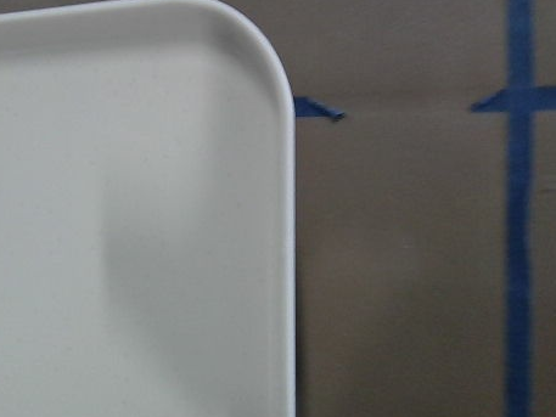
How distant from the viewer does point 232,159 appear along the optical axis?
199 millimetres

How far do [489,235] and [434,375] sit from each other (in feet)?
0.202

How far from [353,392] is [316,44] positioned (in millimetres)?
150

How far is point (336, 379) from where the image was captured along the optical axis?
247 mm

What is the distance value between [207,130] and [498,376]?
0.494ft

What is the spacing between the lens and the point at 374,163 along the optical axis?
0.240 meters

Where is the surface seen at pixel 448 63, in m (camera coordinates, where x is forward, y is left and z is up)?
(0.230, -0.068, 0.058)

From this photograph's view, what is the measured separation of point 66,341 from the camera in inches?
7.71

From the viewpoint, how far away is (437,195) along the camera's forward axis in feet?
0.771

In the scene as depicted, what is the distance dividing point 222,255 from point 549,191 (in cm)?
12.8

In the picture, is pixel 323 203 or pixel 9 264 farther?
pixel 323 203

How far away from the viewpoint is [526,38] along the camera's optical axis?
8.69 inches

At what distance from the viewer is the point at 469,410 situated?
0.775ft

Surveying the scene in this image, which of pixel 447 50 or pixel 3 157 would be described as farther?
pixel 447 50

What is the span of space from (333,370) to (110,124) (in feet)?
0.458

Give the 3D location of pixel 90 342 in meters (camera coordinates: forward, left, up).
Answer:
(0.194, 0.065, -0.047)

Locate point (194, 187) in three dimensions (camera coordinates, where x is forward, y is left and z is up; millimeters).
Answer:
(192, 29, 7)

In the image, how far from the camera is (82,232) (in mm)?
192

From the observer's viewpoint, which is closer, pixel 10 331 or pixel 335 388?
pixel 10 331

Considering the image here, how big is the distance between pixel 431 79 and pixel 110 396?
173 mm

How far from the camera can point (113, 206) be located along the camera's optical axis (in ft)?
0.622
